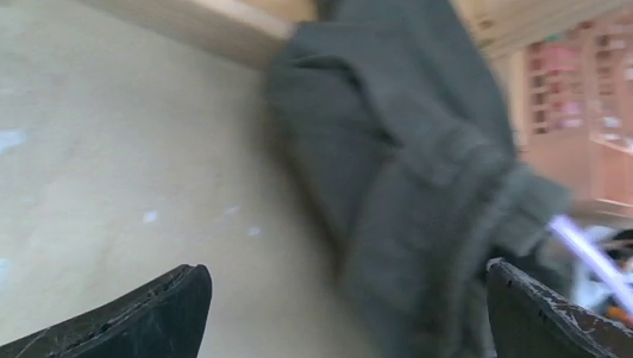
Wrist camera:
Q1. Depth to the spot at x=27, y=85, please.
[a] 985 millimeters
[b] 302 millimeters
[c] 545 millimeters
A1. b

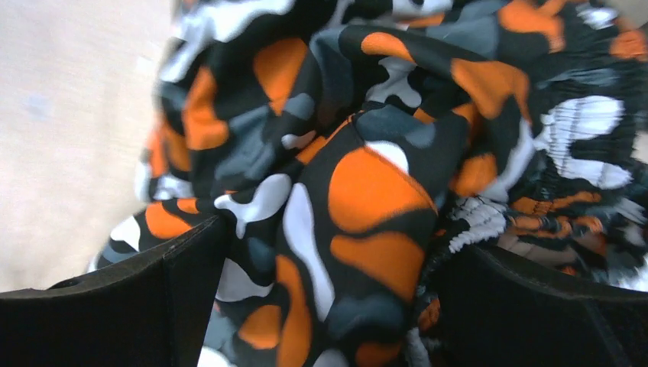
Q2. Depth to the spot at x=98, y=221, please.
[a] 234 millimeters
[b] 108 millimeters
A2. a

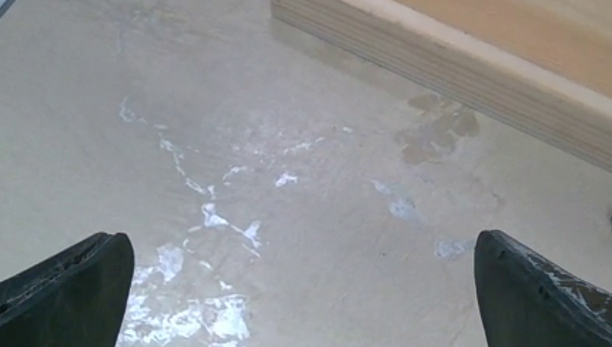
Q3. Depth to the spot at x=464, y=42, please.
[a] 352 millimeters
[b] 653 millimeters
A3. a

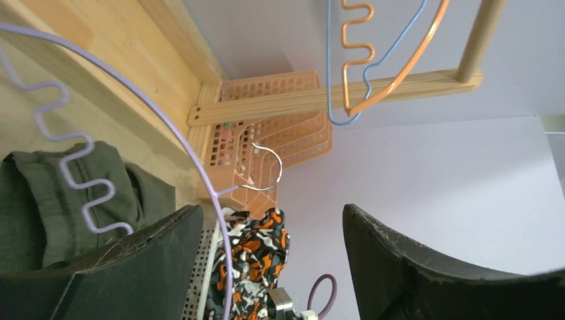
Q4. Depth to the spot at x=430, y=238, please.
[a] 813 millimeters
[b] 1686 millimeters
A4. a

